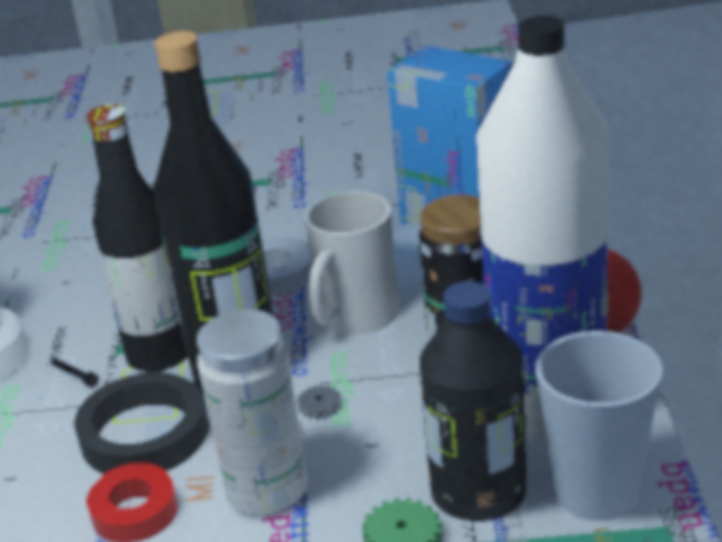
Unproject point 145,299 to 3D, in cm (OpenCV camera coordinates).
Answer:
(-17.7, 2.3, 103.6)

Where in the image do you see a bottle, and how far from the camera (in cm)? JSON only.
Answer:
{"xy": [205, 205], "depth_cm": 92.9}

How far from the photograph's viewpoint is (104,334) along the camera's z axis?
1.132 meters

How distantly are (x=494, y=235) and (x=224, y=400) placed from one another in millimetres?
219

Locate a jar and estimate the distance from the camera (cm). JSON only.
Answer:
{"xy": [253, 411], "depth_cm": 85.7}

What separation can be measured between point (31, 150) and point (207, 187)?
61.3cm

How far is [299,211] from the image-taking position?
1286mm

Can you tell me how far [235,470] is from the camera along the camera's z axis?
2.920 feet

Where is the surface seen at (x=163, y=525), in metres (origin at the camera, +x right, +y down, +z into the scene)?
(-0.143, 0.184, 0.908)

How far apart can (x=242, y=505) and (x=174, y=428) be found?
98mm

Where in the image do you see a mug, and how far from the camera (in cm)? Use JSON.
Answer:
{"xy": [352, 262], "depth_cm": 105.5}

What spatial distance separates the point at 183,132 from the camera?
0.921m

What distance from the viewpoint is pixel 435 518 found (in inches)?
34.60

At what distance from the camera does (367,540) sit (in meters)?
0.867

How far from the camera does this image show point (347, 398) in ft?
3.352

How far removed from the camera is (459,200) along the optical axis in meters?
1.041

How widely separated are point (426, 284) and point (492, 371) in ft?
0.745
